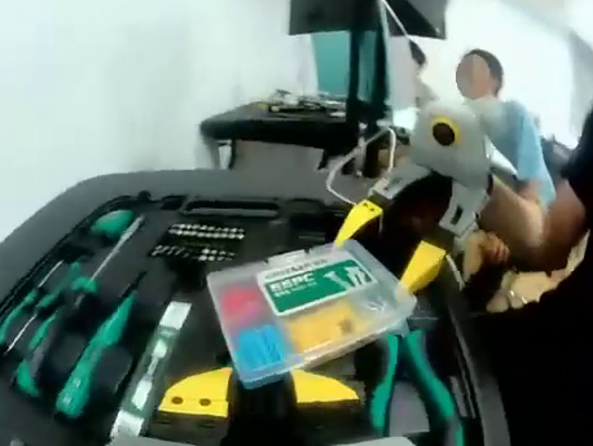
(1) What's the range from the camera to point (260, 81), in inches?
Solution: approximately 62.3 inches
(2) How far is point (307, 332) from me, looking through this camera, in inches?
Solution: approximately 5.4 inches
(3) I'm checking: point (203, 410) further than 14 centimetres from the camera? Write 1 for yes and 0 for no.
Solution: 0
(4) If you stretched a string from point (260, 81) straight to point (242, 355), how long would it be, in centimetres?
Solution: approximately 176.7 centimetres
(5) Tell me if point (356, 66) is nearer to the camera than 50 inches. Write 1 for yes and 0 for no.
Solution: 1
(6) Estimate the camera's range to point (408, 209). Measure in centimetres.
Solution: approximately 24.1 centimetres
